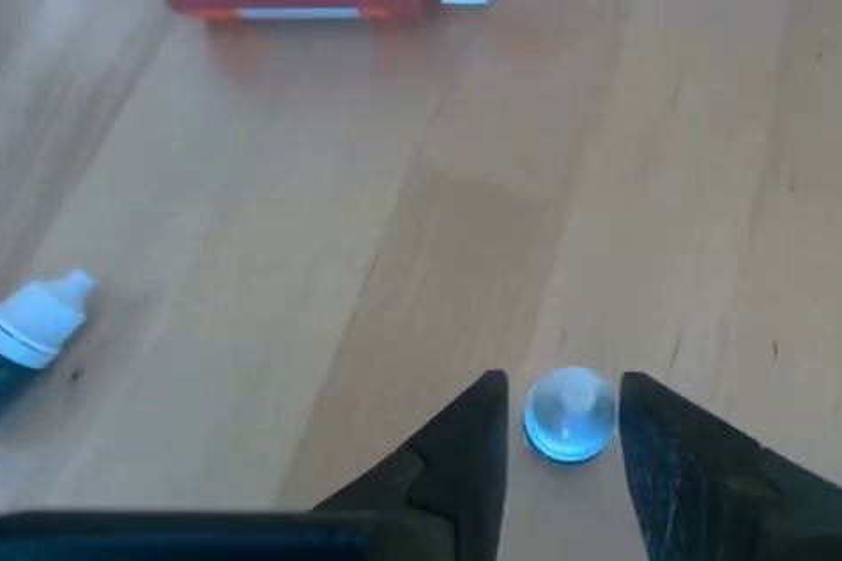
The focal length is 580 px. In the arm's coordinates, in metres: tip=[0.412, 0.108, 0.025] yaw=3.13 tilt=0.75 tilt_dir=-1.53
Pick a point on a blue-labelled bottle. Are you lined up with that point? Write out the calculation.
Blue-labelled bottle: at (6, 347)
Going straight down, the gripper lands at: (559, 442)
Gap right in the picture ≈ -0.134 m
Gap up in the picture ≈ 0.021 m
Picture right, in the arm's axes = (cos(yaw), sin(yaw)) = (cos(3.13), sin(3.13)) = (-1.000, 0.012)
Picture up, in the arm's axes = (-sin(yaw), cos(yaw)) = (-0.012, -1.000)
Move = gap right · picture right + gap up · picture up = -0.134 · (-1.000, 0.012) + 0.021 · (-0.012, -1.000) = (0.134, -0.023) m
Goal = tip + move = (0.412, 0.108) + (0.134, -0.023) = (0.546, 0.085) m
Length of the move = √(0.134² + (-0.023)²) = 0.136 m
Lined up (within 0.02 m)? 0.136 ≥ 0.02, so no
